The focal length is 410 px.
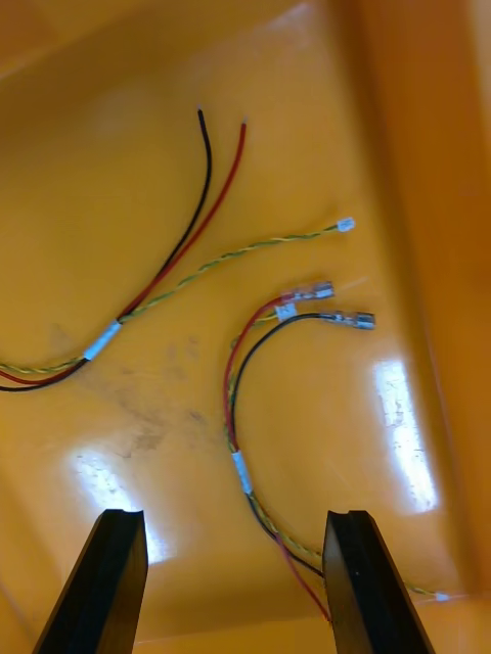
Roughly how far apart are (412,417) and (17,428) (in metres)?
0.193

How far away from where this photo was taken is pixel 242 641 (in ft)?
0.751

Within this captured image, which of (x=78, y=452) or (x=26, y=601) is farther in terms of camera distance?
(x=26, y=601)

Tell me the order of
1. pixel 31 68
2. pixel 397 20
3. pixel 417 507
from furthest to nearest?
pixel 417 507, pixel 31 68, pixel 397 20

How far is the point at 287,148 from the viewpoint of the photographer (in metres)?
0.152

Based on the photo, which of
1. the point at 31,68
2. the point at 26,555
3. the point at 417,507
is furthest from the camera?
the point at 26,555

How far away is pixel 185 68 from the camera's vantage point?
0.483 feet

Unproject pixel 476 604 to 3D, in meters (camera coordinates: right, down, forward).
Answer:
(0.124, 0.144, 0.207)

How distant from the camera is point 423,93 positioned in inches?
5.19

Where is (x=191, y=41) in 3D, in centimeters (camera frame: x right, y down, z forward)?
(-1.6, -10.3, 14.4)

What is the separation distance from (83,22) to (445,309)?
0.171 meters

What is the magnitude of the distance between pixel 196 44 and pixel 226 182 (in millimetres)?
49

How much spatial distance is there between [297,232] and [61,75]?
4.27 inches

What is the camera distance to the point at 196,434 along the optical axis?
19.5 centimetres

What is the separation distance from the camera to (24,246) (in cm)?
17.4

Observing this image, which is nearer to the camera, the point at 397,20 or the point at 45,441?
the point at 397,20

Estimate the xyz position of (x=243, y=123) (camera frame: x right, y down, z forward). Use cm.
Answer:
(0.3, -7.6, 15.1)

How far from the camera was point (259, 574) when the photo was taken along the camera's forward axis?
0.719 ft

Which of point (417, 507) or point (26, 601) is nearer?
point (417, 507)

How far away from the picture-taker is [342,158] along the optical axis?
0.497 ft

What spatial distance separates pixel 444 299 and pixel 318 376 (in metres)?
0.060

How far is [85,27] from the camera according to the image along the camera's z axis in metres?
0.144

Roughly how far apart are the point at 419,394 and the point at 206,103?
0.149 m
